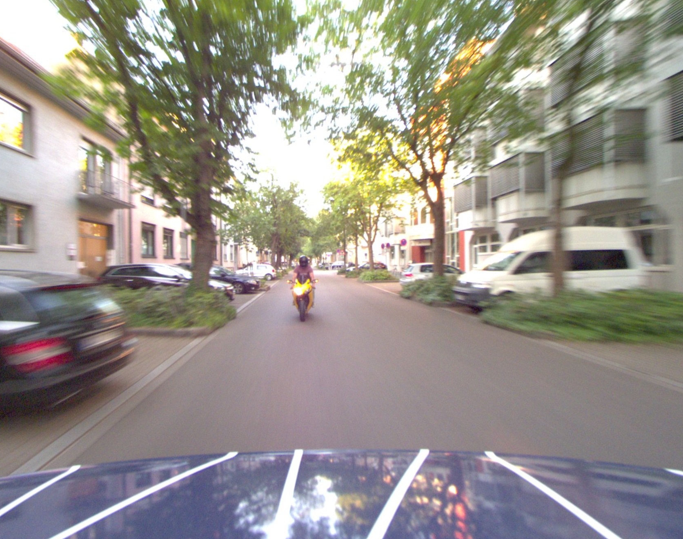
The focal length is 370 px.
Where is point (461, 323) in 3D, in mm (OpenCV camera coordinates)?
(3100, 1432, 10438)

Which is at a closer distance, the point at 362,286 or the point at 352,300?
the point at 352,300

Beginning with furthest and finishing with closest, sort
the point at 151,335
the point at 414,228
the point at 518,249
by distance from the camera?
the point at 414,228 > the point at 518,249 > the point at 151,335

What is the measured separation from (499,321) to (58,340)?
862 cm

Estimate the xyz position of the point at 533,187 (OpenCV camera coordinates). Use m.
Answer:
(8.32, -3.65, 17.65)

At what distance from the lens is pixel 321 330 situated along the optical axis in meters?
8.85

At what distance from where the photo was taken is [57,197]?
12.1 m

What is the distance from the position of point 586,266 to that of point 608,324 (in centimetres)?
584

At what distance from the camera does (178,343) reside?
23.8ft

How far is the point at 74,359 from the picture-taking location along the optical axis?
3434mm

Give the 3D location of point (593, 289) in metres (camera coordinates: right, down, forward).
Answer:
(6.52, 0.51, 10.72)

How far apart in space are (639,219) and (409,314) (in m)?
11.3

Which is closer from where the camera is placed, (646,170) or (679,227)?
(679,227)

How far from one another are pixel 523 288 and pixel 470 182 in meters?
10.1

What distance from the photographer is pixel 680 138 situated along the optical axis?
10.8 meters

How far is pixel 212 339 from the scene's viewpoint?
7979mm

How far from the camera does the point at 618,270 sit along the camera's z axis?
10897 millimetres

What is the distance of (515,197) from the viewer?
733 inches

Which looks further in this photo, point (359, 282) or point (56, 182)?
point (359, 282)

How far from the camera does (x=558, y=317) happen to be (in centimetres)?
784

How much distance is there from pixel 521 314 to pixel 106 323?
8040 mm

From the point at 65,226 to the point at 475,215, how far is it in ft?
66.6

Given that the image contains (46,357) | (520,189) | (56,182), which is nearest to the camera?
(46,357)
